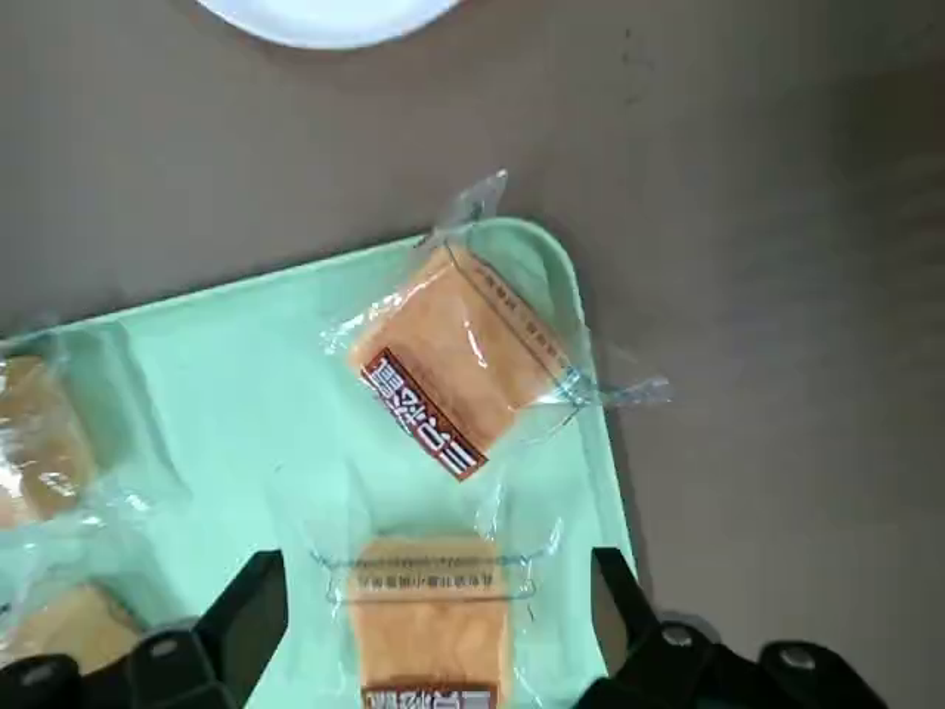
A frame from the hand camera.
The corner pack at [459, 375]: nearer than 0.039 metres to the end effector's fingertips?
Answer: No.
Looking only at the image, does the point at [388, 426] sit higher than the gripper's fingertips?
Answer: Yes.
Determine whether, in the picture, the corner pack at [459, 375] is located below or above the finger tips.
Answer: Above.
